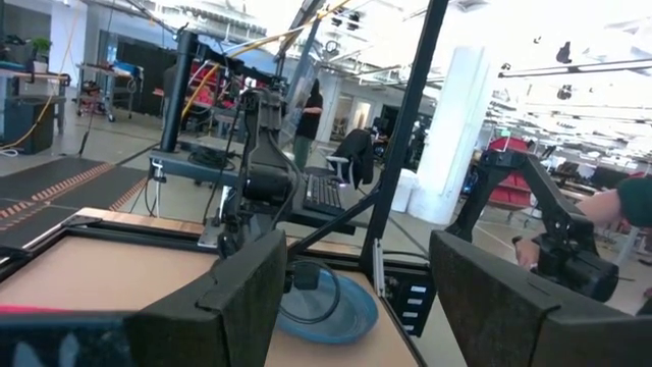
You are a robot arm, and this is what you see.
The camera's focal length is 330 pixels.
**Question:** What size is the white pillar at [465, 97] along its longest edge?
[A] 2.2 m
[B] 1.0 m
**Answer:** [A]

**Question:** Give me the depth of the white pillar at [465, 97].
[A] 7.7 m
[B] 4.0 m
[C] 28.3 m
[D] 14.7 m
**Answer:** [B]

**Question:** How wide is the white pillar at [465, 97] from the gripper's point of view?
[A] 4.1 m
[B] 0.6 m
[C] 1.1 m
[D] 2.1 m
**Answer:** [B]

